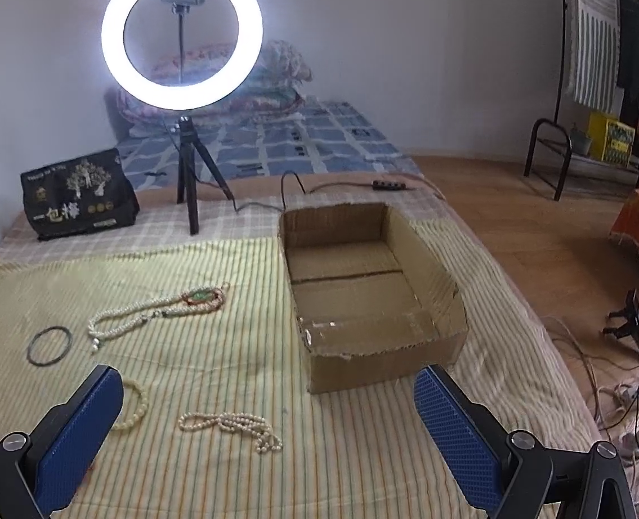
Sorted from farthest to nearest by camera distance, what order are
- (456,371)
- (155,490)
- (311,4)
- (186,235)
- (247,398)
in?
(311,4) > (186,235) > (456,371) > (247,398) > (155,490)

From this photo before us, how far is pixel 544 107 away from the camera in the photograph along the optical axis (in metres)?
1.747

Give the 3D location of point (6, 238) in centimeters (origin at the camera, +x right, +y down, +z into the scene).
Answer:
(-68.9, -5.3, 53.7)

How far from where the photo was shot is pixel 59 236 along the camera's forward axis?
54.7 centimetres

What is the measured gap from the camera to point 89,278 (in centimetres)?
44.9

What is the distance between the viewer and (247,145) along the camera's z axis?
1.013 m

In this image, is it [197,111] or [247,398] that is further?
[197,111]

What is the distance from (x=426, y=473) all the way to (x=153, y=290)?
1.315 ft

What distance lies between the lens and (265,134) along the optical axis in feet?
3.662

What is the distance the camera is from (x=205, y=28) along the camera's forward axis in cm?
131.0

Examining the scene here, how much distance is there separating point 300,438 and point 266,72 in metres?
1.199

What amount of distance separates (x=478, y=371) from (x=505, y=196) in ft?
4.787

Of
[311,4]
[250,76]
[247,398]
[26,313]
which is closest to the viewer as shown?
[247,398]

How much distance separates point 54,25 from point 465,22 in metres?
1.890

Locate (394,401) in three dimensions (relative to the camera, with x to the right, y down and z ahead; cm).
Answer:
(7.7, 13.6, 31.5)

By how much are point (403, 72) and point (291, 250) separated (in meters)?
1.568

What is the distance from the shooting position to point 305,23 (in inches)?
56.09

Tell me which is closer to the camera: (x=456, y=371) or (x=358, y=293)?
(x=456, y=371)

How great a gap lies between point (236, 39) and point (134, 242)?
0.379 metres

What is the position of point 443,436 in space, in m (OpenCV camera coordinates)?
(0.037, 0.050, 0.086)

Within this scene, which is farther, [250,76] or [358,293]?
[250,76]

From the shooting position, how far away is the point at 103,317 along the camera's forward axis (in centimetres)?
38.8

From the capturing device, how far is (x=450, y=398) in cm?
8.8
